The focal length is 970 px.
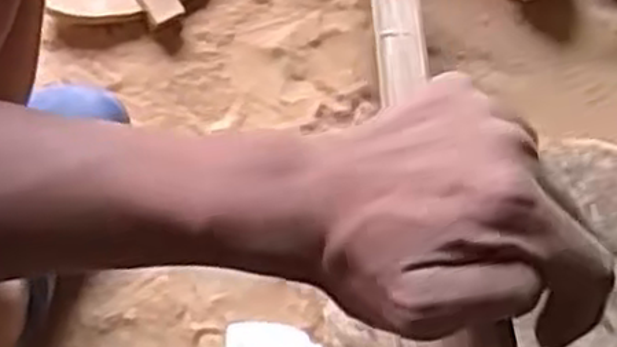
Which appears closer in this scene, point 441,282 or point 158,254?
point 441,282

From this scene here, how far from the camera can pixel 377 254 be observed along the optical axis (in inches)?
13.14

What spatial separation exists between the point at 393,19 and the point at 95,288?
34.0 centimetres

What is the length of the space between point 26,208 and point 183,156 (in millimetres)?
59

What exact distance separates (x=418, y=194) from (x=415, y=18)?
0.213 m

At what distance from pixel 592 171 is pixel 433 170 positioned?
0.318m

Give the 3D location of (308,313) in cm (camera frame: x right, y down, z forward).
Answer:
(0.0, 10.5, 73.7)

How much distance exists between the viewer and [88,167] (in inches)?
13.33

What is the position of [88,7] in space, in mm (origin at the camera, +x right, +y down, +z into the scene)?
(-175, -132, 771)

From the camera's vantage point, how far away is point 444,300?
12.60 inches

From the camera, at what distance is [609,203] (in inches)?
24.27

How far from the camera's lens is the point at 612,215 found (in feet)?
2.016

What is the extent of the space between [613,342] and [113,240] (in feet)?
1.192

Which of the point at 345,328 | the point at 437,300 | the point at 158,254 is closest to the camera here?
the point at 437,300

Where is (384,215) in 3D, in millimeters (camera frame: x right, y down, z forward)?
(26, 14, 336)

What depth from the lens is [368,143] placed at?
1.198ft

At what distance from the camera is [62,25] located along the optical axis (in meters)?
0.780

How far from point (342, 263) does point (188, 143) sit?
72 millimetres

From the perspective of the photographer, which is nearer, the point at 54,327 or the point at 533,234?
the point at 533,234

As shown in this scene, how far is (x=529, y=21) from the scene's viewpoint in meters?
0.827

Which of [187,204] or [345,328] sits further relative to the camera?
[345,328]

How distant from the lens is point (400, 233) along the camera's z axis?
33.0 centimetres

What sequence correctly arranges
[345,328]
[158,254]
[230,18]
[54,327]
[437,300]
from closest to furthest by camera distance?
[437,300], [158,254], [345,328], [54,327], [230,18]
